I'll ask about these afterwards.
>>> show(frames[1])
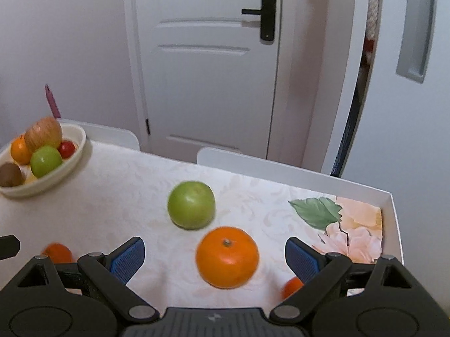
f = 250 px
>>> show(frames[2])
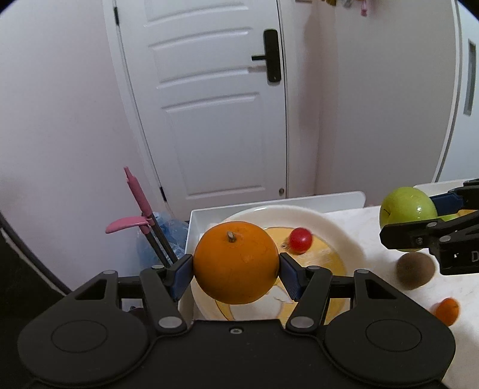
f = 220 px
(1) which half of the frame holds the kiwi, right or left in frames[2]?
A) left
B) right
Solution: B
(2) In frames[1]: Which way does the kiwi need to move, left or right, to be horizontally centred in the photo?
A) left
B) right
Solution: B
